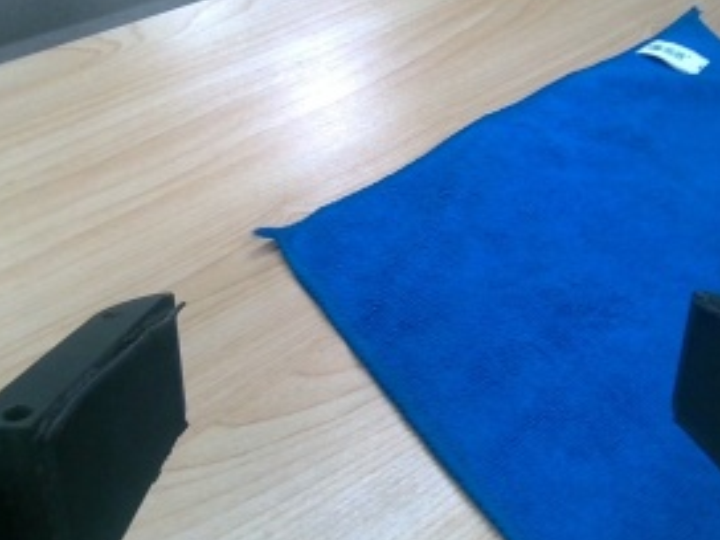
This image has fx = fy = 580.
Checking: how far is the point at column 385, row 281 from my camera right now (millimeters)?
217

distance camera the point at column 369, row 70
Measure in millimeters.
305

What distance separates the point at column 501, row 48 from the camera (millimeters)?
323

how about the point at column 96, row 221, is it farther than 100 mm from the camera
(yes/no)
yes

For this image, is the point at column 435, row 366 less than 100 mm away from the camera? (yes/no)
no

